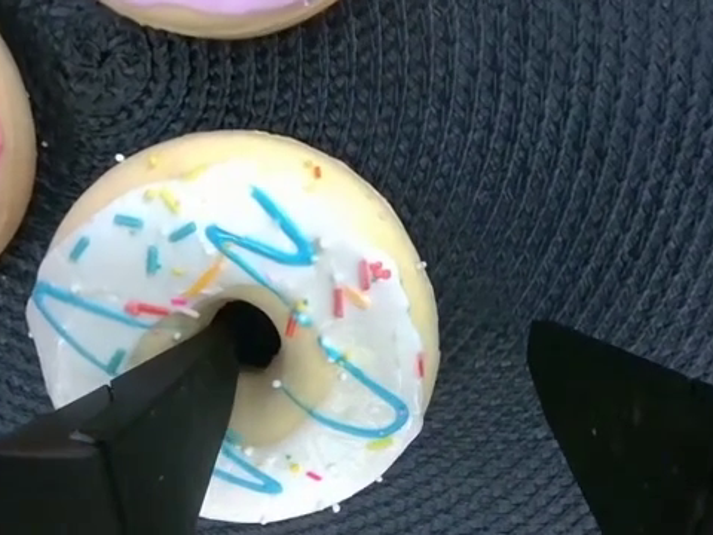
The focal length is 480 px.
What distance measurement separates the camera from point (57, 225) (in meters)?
0.112

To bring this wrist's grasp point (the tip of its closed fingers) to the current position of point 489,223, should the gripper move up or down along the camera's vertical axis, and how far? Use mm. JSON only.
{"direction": "up", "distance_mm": 28}

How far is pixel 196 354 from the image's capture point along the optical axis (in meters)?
0.085

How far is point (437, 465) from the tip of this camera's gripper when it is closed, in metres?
0.037

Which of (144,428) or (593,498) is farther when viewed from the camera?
(593,498)

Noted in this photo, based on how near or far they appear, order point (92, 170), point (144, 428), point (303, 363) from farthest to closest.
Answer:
point (92, 170), point (303, 363), point (144, 428)

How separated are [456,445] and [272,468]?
5.1 centimetres

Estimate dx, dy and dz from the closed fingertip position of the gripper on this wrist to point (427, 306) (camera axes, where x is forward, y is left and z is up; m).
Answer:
(-0.023, -0.004, 0.011)

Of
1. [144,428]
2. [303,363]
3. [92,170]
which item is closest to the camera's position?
[144,428]

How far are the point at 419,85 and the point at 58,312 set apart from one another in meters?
0.083

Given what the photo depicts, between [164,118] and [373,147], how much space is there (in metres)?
0.046

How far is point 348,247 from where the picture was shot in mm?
79

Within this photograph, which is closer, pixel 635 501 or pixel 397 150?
pixel 635 501

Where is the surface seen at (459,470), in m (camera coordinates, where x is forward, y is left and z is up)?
(0.122, -0.026, -0.051)

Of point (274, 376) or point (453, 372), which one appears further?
point (453, 372)

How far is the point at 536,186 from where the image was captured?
0.105 m

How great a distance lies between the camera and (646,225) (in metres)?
0.105

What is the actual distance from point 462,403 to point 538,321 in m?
0.028

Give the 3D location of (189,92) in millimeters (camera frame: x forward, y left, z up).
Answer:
(104, 36, 38)

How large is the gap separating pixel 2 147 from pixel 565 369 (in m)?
0.115

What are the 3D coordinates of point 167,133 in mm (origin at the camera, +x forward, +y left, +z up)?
(106, 42, 30)

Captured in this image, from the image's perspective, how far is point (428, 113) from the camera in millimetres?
102

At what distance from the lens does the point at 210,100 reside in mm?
104

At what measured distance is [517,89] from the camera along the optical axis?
10.0 centimetres

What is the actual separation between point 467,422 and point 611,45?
89 millimetres

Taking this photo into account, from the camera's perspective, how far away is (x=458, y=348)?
4.52 inches

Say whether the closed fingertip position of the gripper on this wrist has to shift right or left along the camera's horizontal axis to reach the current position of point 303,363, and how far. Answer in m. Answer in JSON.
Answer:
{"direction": "left", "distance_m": 0.018}
